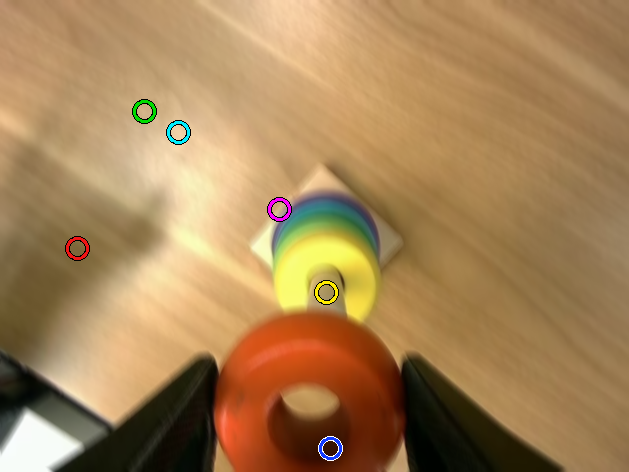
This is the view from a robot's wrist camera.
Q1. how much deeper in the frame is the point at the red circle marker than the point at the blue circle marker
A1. roughly 0.234m

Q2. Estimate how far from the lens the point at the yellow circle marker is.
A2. roughly 0.140m

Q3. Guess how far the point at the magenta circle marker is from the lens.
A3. roughly 0.306m

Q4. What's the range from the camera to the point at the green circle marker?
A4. roughly 0.302m

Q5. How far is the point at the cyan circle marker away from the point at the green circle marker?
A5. roughly 0.031m

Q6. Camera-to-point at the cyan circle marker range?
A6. roughly 0.303m

